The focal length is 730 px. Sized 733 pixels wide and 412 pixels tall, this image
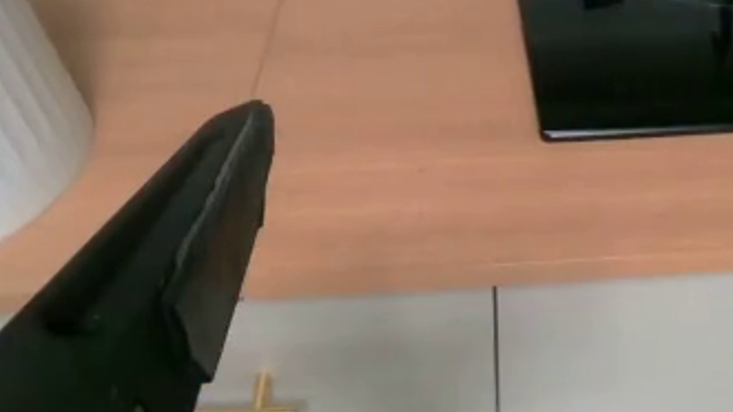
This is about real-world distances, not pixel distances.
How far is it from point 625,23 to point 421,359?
0.942 feet

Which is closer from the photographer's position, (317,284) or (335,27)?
(317,284)

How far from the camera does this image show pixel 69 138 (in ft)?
1.516

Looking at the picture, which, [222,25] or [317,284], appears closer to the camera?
[317,284]

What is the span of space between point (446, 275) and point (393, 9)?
10.18 inches

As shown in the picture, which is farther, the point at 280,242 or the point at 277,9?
the point at 277,9

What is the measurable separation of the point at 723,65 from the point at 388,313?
287mm

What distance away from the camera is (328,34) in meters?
0.560

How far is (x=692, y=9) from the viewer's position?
521 mm

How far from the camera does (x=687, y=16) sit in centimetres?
51.5

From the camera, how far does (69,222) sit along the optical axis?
17.94 inches

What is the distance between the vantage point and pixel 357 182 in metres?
0.449

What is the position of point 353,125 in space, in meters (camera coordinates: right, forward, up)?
(-0.007, 0.484, 0.053)

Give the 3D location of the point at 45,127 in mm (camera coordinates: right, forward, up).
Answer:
(-175, 438, 45)

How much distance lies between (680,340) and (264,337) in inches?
10.61

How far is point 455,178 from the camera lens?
0.442 meters

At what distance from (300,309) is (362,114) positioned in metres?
0.141

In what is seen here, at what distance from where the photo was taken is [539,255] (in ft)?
1.305

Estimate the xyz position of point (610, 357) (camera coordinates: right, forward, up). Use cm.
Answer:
(16.7, 49.0, -10.5)

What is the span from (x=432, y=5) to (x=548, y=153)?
188 mm

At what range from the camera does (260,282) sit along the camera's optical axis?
0.409 m
